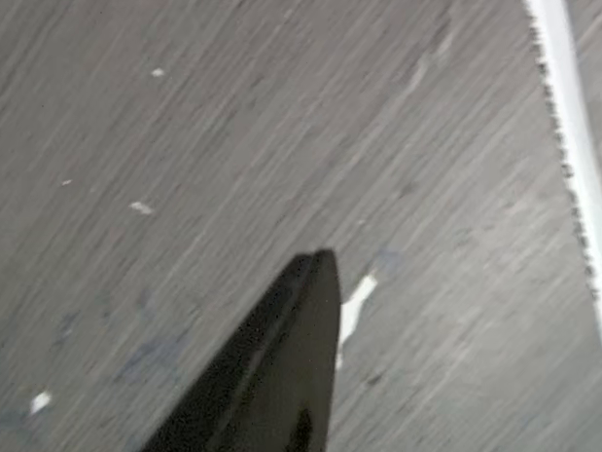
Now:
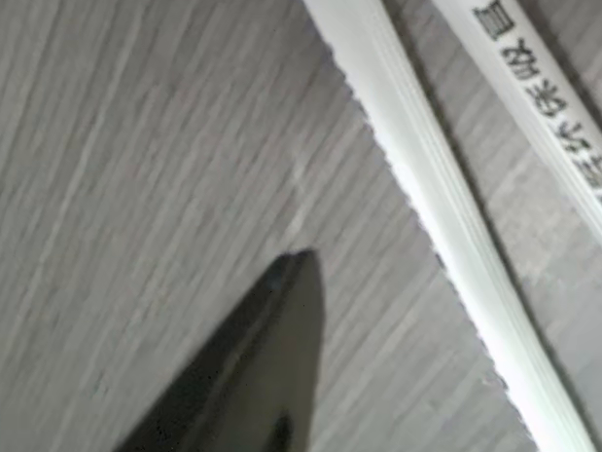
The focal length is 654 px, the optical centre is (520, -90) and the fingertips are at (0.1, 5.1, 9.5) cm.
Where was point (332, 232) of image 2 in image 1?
[468, 53]
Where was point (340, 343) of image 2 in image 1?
[452, 145]
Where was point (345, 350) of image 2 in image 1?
[456, 149]
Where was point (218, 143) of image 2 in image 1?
out of view
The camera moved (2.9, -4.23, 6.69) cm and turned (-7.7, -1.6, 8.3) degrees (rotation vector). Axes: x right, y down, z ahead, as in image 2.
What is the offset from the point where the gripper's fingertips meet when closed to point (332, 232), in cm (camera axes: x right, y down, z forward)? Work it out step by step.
Match in image 1: (468, 53)
Lens distortion: small
Corrected for the turn = (468, 53) rotated by (7.7, 1.6, -8.3) degrees = (502, -32)
Disparity in y = -32 − 232 = -264 px
Pixels from centre = -32 − (-90) = 58 px
Depth = (focal length × move down − pixels from centre × move ahead) ÷ disparity = (654 × (-4.23) − 58 × 6.69) ÷ (-264) = (-2766.42 − 388.02) ÷ (-264) = -3154.44 ÷ (-264) = 11.9 cm
Right of the camera ≈ -3.4 cm
Down from the camera ≈ 5.5 cm
Offset = (right, down, depth) − fingertips = (-3.4, 5.5, 11.9) − (0.1, 5.1, 9.5) = (-3.5, 0.4, 2.4) cm
Between the fingers? no
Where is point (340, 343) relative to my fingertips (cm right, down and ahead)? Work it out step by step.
Match in image 1: (452, 145)
Lens distortion: small
Corrected for the turn = (452, 145) rotated by (7.7, 1.6, -8.3) degrees = (500, 55)
Disparity in y = 55 − 343 = -288 px
Pixels from centre = 55 − (-90) = 145 px
Depth = (focal length × move down − pixels from centre × move ahead) ÷ disparity = (654 × (-4.23) − 145 × 6.69) ÷ (-288) = (-2766.42 − 970.05) ÷ (-288) = -3736.47 ÷ (-288) = 13.0 cm
Right of the camera ≈ -3.6 cm
Down from the camera ≈ 8.0 cm
Offset = (right, down, depth) − fingertips = (-3.6, 8.0, 13.0) − (0.1, 5.1, 9.5) = (-3.7, 2.9, 3.5) cm
Between the fingers? no
